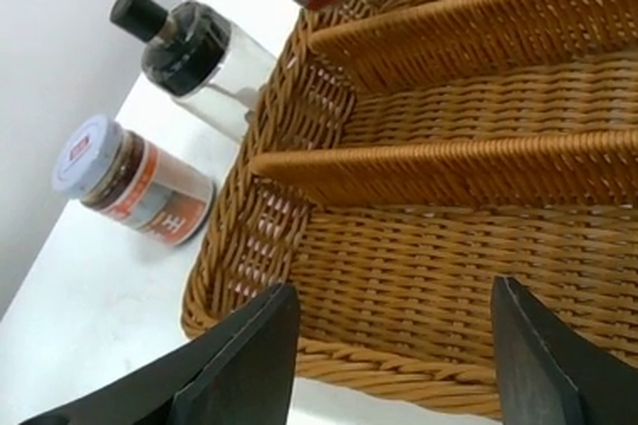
> Which way to the bottle located at <202, 59> from the tool tip, left or right? Use a full sentence.
Relative to my fingers, the bottle located at <202, 59> is on my left.
> side-to-side offset of the jar located at <120, 177> from fingertips
Round it. Use a full sentence.
To be in line with the jar located at <120, 177>, the fingertips should slide 19 cm left.
> Distance the end effector must still advance to draw even with the jar located at <120, 177>? Round it. Use a full sentence.
The approach-axis offset between the TCP and the jar located at <120, 177> is 22 cm.
> Going 10 cm along the direction the fingers point: short of the bottle located at <202, 59> still? True or false?
True.
